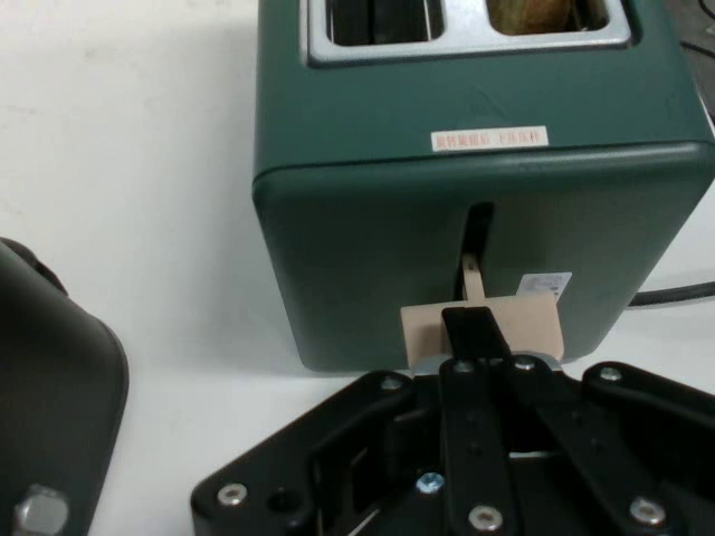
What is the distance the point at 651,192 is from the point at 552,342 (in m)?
0.053

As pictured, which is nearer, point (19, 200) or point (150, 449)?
point (150, 449)

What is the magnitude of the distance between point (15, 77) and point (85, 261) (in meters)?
0.146

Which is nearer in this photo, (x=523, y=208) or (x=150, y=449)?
(x=523, y=208)

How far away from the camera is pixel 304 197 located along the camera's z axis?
0.179 metres

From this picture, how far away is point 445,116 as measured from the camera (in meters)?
0.182

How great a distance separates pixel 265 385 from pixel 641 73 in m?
0.206

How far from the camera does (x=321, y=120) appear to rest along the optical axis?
18.4cm

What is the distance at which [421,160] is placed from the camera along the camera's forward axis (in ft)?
0.584

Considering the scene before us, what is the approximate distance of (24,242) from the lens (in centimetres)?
35.6

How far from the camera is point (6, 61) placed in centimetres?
42.0

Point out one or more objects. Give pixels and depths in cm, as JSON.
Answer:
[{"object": "beige lever", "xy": [533, 322], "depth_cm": 20.9}]

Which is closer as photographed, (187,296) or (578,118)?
(578,118)

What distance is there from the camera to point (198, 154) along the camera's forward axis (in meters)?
0.380

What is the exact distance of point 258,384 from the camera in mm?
314

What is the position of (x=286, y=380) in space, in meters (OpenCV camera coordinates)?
(-0.033, 0.053, 0.315)

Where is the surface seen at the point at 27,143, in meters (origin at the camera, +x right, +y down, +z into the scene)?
(-0.188, -0.070, 0.388)

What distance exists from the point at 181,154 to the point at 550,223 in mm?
247
